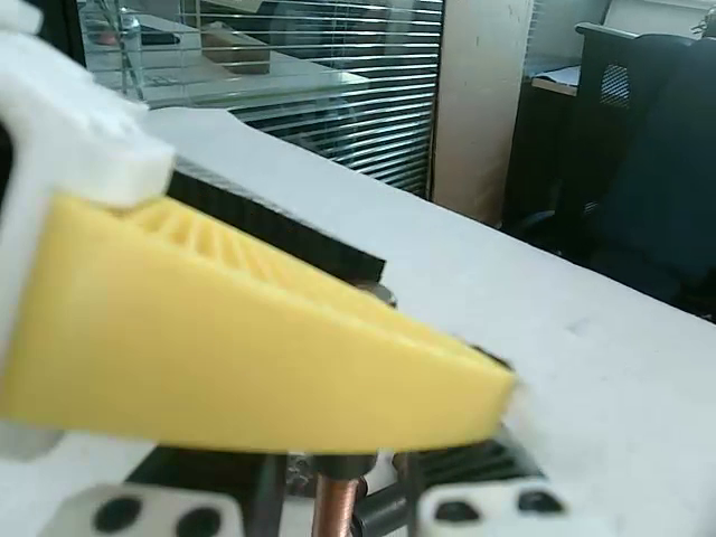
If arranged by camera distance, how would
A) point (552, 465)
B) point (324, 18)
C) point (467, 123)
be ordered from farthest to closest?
1. point (467, 123)
2. point (324, 18)
3. point (552, 465)

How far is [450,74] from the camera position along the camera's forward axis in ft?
4.673

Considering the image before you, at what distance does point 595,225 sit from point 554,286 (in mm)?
169

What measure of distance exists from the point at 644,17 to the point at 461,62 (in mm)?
1166

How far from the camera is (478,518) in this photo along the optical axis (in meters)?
0.074

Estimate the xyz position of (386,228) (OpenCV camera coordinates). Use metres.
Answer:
(0.019, -0.040, 0.507)

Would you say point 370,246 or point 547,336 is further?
point 370,246

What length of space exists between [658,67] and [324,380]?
0.572 meters

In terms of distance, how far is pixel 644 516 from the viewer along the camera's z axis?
254mm

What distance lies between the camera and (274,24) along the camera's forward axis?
1077 millimetres

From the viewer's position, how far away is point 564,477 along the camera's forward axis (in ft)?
0.880

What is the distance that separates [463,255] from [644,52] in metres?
0.290

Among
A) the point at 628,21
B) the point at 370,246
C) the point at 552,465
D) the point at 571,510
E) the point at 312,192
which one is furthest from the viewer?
the point at 628,21

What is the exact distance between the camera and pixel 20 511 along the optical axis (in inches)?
8.43

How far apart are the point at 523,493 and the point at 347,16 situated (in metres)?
1.265

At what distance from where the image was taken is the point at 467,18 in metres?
1.370

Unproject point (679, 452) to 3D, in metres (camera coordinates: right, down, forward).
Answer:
(0.182, 0.107, 0.295)

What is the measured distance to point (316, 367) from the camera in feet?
0.217

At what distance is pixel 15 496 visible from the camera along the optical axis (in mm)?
220

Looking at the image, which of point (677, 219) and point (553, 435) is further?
point (677, 219)

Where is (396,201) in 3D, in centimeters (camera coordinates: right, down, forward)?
(3.2, -7.6, 57.1)

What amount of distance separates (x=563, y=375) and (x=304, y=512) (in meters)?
0.199

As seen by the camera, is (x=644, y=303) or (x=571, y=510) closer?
(x=571, y=510)
